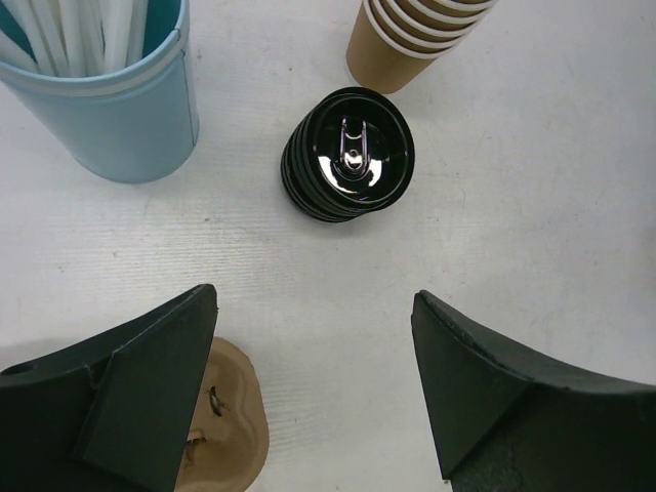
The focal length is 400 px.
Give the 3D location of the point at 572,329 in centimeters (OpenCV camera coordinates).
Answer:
(25.5, 8.2, 41.3)

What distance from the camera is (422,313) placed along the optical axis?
0.427 ft

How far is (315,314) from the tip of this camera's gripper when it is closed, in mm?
199

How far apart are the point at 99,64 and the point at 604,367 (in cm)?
52.1

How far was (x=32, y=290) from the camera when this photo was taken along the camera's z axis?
0.29 m

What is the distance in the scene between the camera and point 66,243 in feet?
0.99

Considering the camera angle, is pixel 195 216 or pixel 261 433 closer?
pixel 261 433

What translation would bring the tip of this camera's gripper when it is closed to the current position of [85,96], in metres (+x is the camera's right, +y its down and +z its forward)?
(-0.108, -0.089, 0.038)

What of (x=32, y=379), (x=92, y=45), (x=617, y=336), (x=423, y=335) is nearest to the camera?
(x=32, y=379)

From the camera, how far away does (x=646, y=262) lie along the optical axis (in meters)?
0.45

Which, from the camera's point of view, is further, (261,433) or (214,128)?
(214,128)

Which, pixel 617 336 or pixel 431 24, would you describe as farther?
pixel 617 336

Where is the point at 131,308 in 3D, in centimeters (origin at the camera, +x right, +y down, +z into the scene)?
(-14.9, 4.4, 30.8)

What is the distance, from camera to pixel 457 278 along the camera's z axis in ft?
1.26

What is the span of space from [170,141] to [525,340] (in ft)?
1.20

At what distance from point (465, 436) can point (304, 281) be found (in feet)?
0.86

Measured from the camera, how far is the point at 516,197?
0.42m

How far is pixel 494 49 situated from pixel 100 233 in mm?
431

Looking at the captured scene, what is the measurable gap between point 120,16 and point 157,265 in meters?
0.17

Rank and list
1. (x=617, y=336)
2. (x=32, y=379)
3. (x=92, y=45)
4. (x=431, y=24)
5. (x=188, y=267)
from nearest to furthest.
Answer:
1. (x=32, y=379)
2. (x=92, y=45)
3. (x=431, y=24)
4. (x=188, y=267)
5. (x=617, y=336)

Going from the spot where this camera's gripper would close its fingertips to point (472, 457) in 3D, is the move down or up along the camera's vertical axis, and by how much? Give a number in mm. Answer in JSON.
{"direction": "down", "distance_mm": 28}

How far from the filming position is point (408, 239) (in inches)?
14.86

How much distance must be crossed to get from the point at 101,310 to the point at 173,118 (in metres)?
0.16

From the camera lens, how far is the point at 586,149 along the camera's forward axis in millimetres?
451

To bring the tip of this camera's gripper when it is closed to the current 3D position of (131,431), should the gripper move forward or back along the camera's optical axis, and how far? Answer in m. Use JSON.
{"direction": "back", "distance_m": 0.062}

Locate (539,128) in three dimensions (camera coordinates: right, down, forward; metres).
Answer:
(0.234, -0.133, 0.437)

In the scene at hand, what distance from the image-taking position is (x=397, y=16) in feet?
0.90
